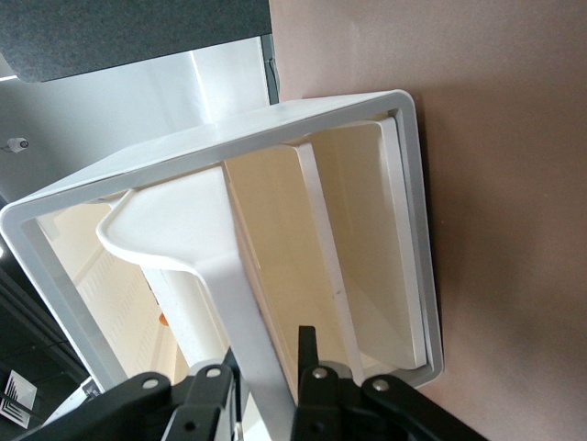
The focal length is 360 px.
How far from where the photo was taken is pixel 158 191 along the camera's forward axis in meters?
0.22

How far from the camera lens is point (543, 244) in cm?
19.4

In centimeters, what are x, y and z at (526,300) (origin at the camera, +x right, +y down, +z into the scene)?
(14.2, 4.7, 21.8)

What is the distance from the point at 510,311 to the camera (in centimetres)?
23.5

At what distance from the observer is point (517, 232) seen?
0.686 ft

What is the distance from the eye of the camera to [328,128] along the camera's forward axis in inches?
9.94

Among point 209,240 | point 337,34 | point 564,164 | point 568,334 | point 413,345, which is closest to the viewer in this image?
point 209,240

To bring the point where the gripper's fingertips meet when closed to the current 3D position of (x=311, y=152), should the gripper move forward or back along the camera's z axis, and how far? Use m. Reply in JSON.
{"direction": "forward", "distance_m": 0.094}

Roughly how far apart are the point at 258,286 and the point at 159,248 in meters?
0.04

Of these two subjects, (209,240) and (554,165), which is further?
(554,165)

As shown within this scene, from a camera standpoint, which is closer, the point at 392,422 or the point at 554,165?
the point at 392,422

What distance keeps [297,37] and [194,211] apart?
1.427ft

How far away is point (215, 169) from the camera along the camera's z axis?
23.7 centimetres

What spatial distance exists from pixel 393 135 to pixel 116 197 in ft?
0.68

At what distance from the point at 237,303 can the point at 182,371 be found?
0.981ft

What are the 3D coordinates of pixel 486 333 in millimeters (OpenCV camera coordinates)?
(145, 84, 269)

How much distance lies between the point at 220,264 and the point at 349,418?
6.2cm

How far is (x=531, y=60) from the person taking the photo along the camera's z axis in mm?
170

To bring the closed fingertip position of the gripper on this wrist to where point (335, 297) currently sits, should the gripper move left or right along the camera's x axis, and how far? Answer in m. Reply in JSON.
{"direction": "right", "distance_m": 0.044}

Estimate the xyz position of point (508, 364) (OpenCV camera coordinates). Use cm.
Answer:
(15.3, 10.1, 25.4)

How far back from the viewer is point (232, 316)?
0.12 metres

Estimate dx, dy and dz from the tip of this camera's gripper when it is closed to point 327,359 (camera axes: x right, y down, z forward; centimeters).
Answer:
(4.3, 7.7, 20.2)

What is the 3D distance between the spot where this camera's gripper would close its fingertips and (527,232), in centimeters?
15.9

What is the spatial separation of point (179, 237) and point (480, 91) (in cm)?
18.8

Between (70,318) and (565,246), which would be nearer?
(565,246)

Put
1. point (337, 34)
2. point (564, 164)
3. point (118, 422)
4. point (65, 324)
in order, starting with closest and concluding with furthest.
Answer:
point (118, 422)
point (564, 164)
point (65, 324)
point (337, 34)

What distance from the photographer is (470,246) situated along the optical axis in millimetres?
258
